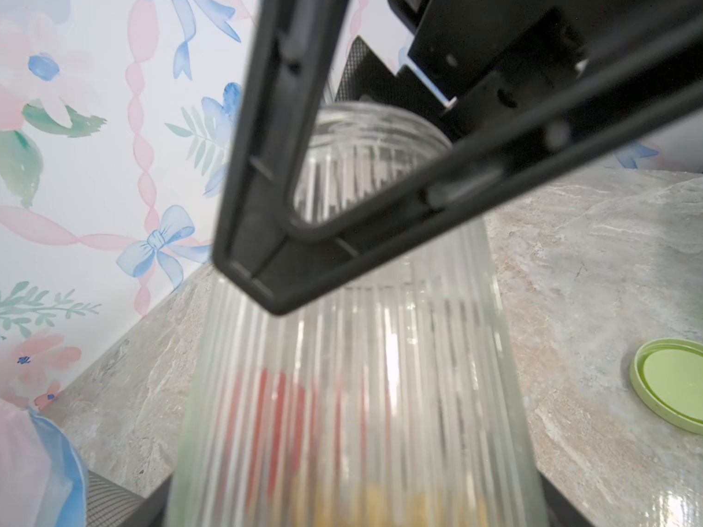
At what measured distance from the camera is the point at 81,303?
1.624 ft

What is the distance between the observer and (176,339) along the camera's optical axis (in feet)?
1.57

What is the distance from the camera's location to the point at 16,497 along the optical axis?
0.13 meters

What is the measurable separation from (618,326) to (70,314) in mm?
741

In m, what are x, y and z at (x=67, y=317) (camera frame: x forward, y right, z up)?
(0.484, -0.440, -0.079)

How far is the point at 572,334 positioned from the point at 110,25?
2.351 feet

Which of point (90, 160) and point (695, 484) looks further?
point (90, 160)

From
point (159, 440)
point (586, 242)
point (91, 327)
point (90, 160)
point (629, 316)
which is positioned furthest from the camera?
point (91, 327)

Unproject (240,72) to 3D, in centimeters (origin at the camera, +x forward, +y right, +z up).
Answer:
(61.8, -21.6, 34.9)

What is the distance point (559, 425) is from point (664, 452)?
0.244ft

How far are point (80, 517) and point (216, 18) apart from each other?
67.5 cm

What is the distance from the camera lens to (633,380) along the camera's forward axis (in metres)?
0.28

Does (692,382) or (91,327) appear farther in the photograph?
(91,327)

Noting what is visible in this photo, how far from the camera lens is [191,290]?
558 millimetres

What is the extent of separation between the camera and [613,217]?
42.7 cm

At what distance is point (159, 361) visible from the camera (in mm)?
456

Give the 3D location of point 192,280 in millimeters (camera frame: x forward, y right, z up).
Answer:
(578, -294, -29)

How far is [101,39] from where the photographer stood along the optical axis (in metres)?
0.46

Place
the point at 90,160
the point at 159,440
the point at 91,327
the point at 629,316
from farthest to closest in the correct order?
the point at 91,327, the point at 90,160, the point at 159,440, the point at 629,316

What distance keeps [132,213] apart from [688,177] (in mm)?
859

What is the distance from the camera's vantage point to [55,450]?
6.39 inches

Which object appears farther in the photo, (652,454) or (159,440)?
(159,440)

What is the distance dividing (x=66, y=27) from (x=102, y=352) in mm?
448
